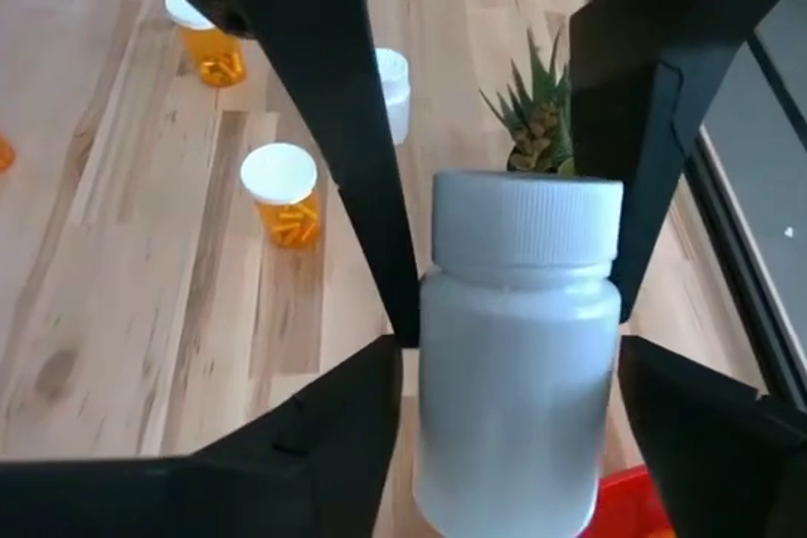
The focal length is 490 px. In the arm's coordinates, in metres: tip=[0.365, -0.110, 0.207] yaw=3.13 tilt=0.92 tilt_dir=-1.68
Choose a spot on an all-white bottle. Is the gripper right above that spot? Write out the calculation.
All-white bottle: at (517, 293)
Where the gripper would land: (520, 350)
Error right in the picture ~ -0.008 m
Error up in the picture ~ -0.003 m
Picture right, in the arm's axes = (cos(yaw), sin(yaw)) = (cos(3.13), sin(3.13)) = (-1.000, 0.012)
Picture up, in the arm's axes = (-sin(yaw), cos(yaw)) = (-0.012, -1.000)
Move = error right * picture right + error up * picture up = -0.008 * (-1.000, 0.012) + (-0.003) * (-0.012, -1.000) = (0.008, 0.003) m
Target = tip + move = (0.365, -0.110) + (0.008, 0.003) = (0.373, -0.107) m
Distance to move = sqrt(0.008**2 + 0.003**2) = 0.009 m
Lined up (within 0.02 m)? 0.009 < 0.02, so yes
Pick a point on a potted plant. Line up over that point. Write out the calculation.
Potted plant: at (531, 111)
Where the gripper would land: (520, 350)
Error right in the picture ~ 0.043 m
Error up in the picture ~ 0.225 m
Picture right, in the arm's axes = (cos(yaw), sin(yaw)) = (cos(3.13), sin(3.13)) = (-1.000, 0.012)
Picture up, in the arm's axes = (-sin(yaw), cos(yaw)) = (-0.012, -1.000)
Move = error right * picture right + error up * picture up = 0.043 * (-1.000, 0.012) + 0.225 * (-0.012, -1.000) = (-0.046, -0.224) m
Target = tip + move = (0.365, -0.110) + (-0.046, -0.224) = (0.319, -0.334) m
Distance to move = sqrt((-0.046)**2 + (-0.224)**2) = 0.229 m
Lined up before the move (within 0.02 m)? 0.229 >= 0.02, so no
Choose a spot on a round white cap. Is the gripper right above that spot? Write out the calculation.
Round white cap: at (278, 169)
Where the gripper would land: (520, 350)
Error right in the picture ~ -0.117 m
Error up in the picture ~ 0.171 m
Picture right, in the arm's axes = (cos(yaw), sin(yaw)) = (cos(3.13), sin(3.13)) = (-1.000, 0.012)
Picture up, in the arm's axes = (-sin(yaw), cos(yaw)) = (-0.012, -1.000)
Move = error right * picture right + error up * picture up = -0.117 * (-1.000, 0.012) + 0.171 * (-0.012, -1.000) = (0.115, -0.172) m
Target = tip + move = (0.365, -0.110) + (0.115, -0.172) = (0.480, -0.282) m
Distance to move = sqrt(0.115**2 + (-0.172)**2) = 0.207 m
Lined up (within 0.02 m)? 0.207 >= 0.02, so no
